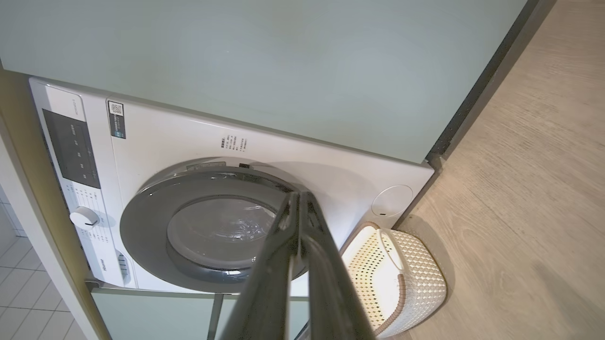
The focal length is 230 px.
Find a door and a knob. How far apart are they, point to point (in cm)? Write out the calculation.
Door: at (141, 226), depth ≈ 51.3 cm
Knob: at (84, 218), depth ≈ 48.5 cm
Offset in the image plane ≈ 11.2 cm
Depth offset = 51.3 - 48.5 = 2.8 cm
Straight-line distance = √(offset in the image plane² + depth offset²) = √(11.2² + 2.8²) = 11.5 cm
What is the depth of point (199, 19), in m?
0.329
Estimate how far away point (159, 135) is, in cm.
41.4
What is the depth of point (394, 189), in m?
0.576
